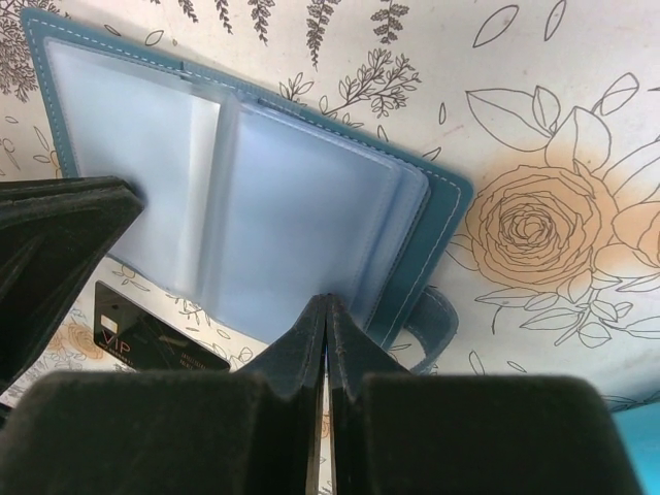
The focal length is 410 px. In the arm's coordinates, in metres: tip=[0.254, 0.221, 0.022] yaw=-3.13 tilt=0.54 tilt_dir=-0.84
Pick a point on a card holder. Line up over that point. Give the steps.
Card holder: pixel (278, 206)
Where the gripper would land: (336, 291)
Error right in the picture ≈ -0.019 m
Error up in the picture ≈ 0.035 m
Picture right, in the arm's axes = (cos(yaw), sin(yaw)) = (cos(-3.13), sin(-3.13)) = (-1.000, -0.012)
Picture up, in the arm's axes = (-sin(yaw), cos(yaw)) = (0.012, -1.000)
Move = error right * picture right + error up * picture up = -0.019 * (-1.000, -0.012) + 0.035 * (0.012, -1.000) = (0.019, -0.035) m
New position = tip + move = (0.254, 0.221) + (0.019, -0.035) = (0.273, 0.186) m
Length of the move = sqrt(0.019^2 + (-0.035)^2) = 0.040 m
Lined up before moving (within 0.02 m)? 0.040 >= 0.02, so no
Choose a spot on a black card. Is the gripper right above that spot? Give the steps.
Black card: pixel (129, 332)
Where the gripper would land: (336, 291)
Error right in the picture ≈ -0.122 m
Error up in the picture ≈ -0.056 m
Picture right, in the arm's axes = (cos(yaw), sin(yaw)) = (cos(-3.13), sin(-3.13)) = (-1.000, -0.012)
Picture up, in the arm's axes = (-sin(yaw), cos(yaw)) = (0.012, -1.000)
Move = error right * picture right + error up * picture up = -0.122 * (-1.000, -0.012) + (-0.056) * (0.012, -1.000) = (0.121, 0.057) m
New position = tip + move = (0.254, 0.221) + (0.121, 0.057) = (0.375, 0.278) m
Length of the move = sqrt(0.121^2 + 0.057^2) = 0.134 m
Lined up (within 0.02 m)? 0.134 >= 0.02, so no
